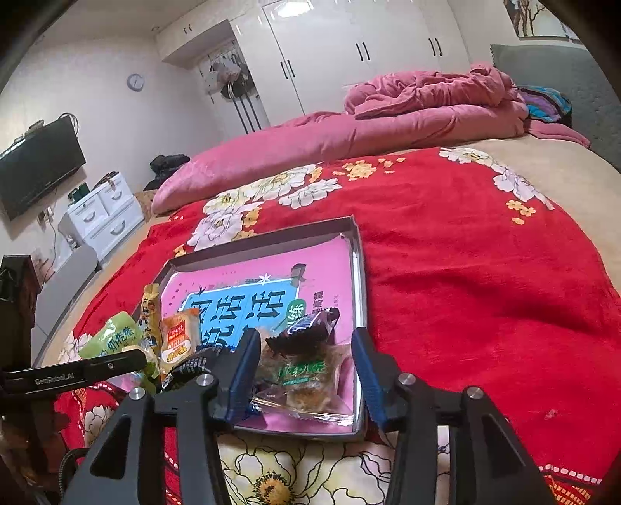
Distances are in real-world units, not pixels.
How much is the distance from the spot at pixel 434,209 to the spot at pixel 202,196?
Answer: 0.654 metres.
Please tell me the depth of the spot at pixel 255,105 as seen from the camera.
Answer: 2.617 metres.
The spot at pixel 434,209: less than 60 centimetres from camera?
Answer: Yes.
